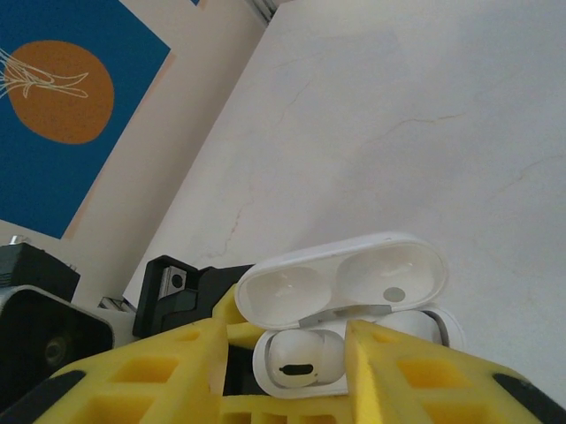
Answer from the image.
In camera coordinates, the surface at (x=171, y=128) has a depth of 711 millimetres.
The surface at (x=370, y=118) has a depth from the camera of 488 millimetres.
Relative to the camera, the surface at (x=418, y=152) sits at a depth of 422 millimetres.
